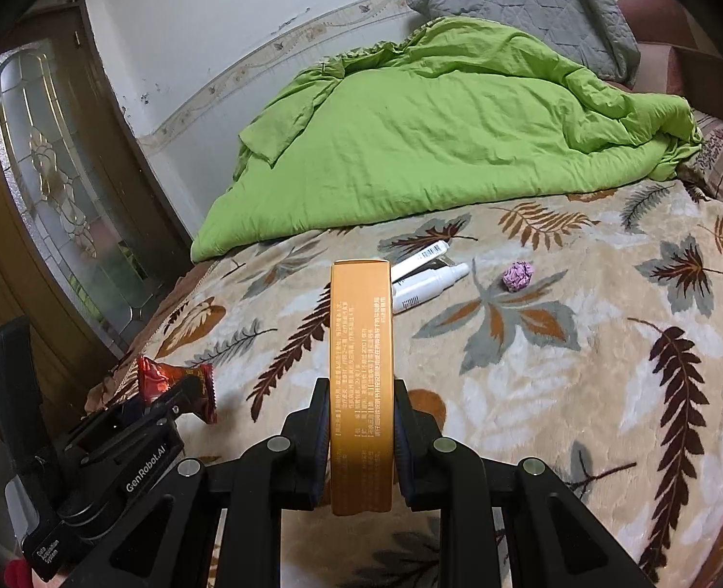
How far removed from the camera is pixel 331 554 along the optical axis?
0.13 metres

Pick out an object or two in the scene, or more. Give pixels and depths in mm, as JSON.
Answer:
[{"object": "barcoded tube", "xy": [423, 259], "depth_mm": 313}, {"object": "orange box", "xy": [361, 363], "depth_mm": 105}, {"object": "green quilt", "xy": [435, 136], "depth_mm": 514}, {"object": "crumpled purple ball", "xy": [517, 276], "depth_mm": 268}, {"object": "white bottle", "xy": [430, 286], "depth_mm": 306}]

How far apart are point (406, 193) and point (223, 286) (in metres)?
0.39

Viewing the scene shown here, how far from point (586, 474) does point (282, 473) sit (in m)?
0.18

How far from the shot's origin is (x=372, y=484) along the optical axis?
0.295 feet

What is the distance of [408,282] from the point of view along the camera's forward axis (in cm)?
30.9

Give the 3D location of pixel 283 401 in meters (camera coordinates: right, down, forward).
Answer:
(-0.075, 0.102, 0.263)

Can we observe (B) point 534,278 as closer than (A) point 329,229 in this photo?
Yes

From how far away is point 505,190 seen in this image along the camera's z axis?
431 mm

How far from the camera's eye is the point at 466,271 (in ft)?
1.04

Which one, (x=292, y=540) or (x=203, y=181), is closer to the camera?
(x=292, y=540)

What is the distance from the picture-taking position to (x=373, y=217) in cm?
53.2

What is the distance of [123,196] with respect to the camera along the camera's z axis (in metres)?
0.81

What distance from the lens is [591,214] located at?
0.33 metres

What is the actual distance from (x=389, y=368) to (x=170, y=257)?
47.38 inches

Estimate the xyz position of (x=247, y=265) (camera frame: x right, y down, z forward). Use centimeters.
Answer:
(-23.3, -5.9, 57.5)

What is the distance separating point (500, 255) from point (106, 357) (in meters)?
1.07

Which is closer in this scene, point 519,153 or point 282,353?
point 282,353
